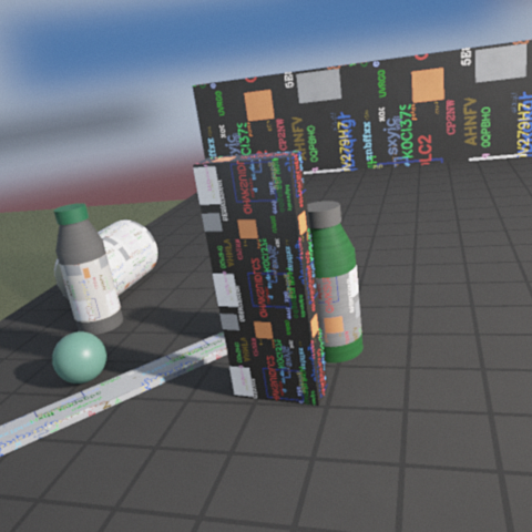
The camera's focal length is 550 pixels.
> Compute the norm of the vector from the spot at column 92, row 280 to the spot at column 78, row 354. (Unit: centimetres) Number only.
11.0
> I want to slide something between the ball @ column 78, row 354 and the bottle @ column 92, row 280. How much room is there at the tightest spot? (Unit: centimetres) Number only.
6.8
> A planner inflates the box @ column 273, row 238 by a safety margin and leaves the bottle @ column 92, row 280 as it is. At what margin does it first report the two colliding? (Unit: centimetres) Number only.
19.1
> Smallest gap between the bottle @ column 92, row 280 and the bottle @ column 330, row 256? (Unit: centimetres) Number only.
21.2
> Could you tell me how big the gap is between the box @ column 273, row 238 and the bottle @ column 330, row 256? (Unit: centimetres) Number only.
3.4
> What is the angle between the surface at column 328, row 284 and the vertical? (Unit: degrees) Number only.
0
